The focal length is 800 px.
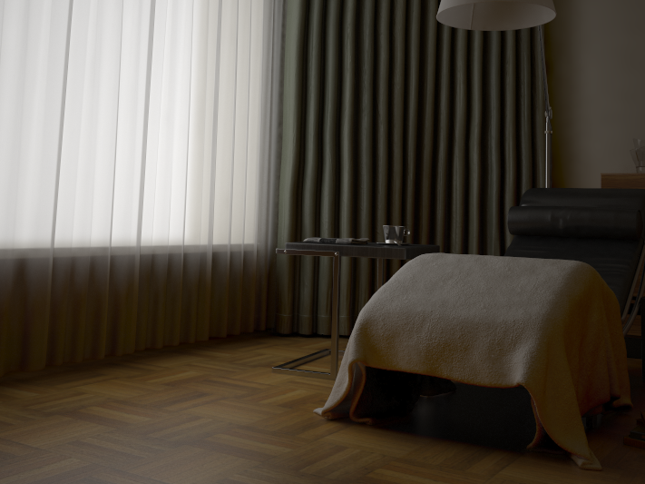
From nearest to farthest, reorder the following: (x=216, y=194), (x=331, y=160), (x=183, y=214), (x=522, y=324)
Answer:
(x=522, y=324) → (x=183, y=214) → (x=216, y=194) → (x=331, y=160)

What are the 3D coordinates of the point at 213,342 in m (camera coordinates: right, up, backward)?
(-0.53, -0.48, -4.01)

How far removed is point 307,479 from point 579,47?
11.4 feet

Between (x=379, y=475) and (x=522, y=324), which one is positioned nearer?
(x=379, y=475)

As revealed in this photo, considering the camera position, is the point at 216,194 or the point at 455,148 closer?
the point at 216,194

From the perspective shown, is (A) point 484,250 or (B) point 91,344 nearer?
(B) point 91,344

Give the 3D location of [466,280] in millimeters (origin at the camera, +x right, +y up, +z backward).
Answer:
(455, -118, -2562)

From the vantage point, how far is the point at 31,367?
2995 millimetres

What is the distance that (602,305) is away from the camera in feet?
8.65

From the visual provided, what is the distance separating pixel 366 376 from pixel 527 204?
1.59 m

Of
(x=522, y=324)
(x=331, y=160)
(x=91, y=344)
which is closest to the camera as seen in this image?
(x=522, y=324)

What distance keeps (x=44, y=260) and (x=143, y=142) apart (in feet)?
2.26

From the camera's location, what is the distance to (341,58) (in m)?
4.28

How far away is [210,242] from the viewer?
12.5 ft

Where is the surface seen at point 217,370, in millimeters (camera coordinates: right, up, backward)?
(-425, -510, -3333)

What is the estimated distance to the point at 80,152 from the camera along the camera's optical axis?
10.4 ft

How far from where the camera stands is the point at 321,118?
429 cm

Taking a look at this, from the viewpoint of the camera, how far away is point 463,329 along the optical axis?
7.69 feet

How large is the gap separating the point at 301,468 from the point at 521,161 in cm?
287

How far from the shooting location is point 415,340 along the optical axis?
2.40m

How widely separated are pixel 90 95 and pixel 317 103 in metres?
1.40

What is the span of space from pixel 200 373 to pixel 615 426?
5.05 feet

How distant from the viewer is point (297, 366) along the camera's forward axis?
136 inches
